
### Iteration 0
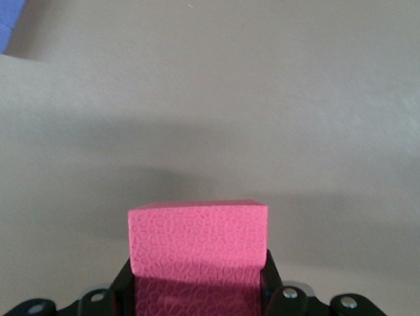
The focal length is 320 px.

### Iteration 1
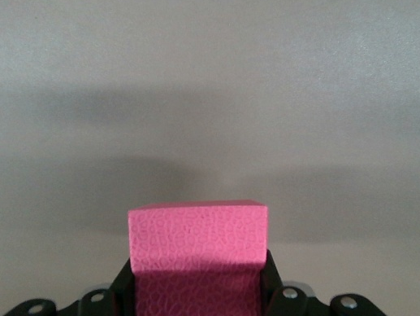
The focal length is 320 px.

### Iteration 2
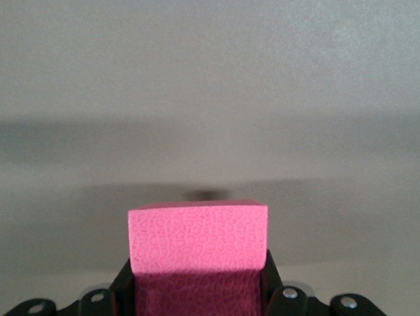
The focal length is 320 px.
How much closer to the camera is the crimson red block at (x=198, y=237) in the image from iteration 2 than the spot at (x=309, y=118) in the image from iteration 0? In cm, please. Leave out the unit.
13.9
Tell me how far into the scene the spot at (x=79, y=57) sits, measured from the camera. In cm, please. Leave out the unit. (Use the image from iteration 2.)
20.2
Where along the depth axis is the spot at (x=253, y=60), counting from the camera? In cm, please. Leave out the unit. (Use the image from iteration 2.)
20.3
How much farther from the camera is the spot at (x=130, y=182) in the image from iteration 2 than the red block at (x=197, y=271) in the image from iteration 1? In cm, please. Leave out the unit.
8.9
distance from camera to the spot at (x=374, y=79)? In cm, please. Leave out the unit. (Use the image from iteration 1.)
24.6
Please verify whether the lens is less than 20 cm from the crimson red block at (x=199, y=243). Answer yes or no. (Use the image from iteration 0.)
yes
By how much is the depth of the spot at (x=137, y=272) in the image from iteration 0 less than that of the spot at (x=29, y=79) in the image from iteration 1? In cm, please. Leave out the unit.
14.0
